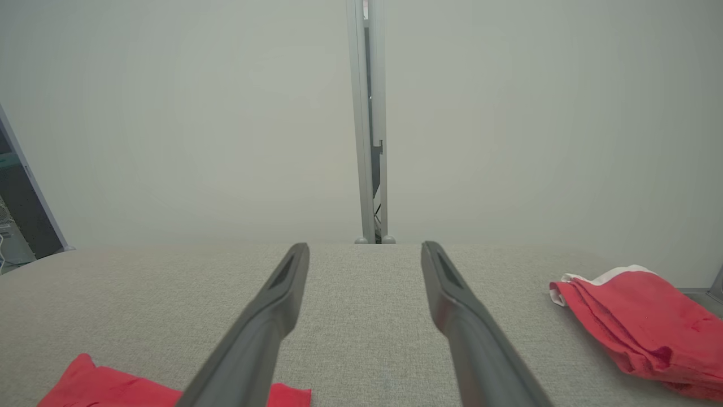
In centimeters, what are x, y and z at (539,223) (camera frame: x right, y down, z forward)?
(45.9, -0.5, 71.4)

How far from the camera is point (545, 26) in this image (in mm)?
554

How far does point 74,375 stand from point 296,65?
651 millimetres

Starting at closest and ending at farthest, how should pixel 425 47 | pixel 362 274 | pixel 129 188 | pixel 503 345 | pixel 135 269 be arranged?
pixel 503 345, pixel 362 274, pixel 135 269, pixel 425 47, pixel 129 188

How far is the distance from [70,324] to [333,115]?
589 mm

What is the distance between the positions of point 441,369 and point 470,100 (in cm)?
59.1

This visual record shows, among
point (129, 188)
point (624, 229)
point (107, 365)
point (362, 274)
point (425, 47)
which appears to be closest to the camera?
point (107, 365)

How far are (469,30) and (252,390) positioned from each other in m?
0.726

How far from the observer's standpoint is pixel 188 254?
48.0 centimetres

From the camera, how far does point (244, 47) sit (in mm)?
630

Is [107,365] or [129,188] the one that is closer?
[107,365]

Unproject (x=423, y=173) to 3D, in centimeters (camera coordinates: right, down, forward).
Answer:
(15.6, -13.1, 70.4)

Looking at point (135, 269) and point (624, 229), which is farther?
point (624, 229)

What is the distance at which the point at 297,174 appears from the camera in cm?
73.3

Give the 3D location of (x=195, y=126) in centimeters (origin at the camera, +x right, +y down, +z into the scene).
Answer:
(-42.4, -25.5, 70.9)

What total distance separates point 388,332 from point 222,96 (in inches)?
26.98

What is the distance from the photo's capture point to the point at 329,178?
728 millimetres

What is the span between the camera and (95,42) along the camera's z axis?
2.135 ft

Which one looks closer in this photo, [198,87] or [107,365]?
[107,365]

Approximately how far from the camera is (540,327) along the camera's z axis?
0.274 m

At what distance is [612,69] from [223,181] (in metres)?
0.949

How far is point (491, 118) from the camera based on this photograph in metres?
0.635

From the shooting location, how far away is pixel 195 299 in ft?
1.120
